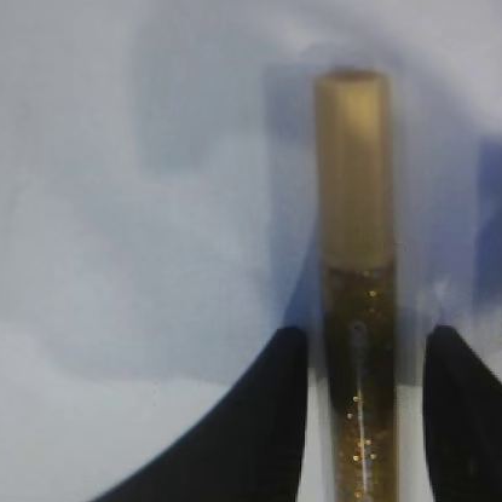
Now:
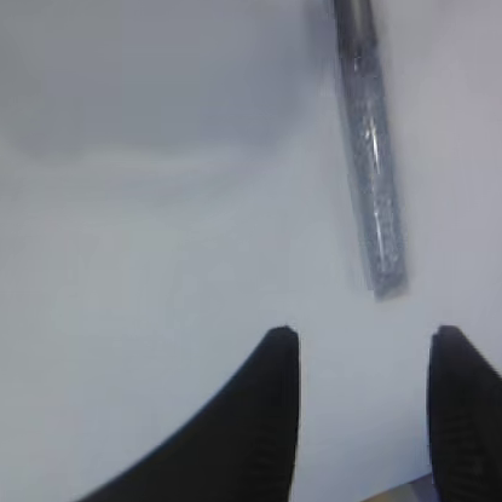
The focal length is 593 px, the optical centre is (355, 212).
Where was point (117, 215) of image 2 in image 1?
hidden
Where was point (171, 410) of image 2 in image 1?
out of view
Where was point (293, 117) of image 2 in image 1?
hidden
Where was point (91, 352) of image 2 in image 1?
out of view
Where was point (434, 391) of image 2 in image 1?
on the gripper
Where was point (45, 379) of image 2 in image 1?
out of view
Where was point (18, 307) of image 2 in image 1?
out of view
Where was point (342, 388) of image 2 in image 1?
out of view
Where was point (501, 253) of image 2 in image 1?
out of view
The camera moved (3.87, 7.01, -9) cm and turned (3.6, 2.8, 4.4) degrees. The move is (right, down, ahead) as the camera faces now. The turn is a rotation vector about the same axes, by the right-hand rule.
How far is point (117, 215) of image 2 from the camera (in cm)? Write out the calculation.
Same point in image 1: hidden, so can't triangulate
Depth ≈ 21.7 cm
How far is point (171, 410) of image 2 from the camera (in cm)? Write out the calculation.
Same point in image 1: out of view, so can't triangulate
Depth ≈ 24.6 cm
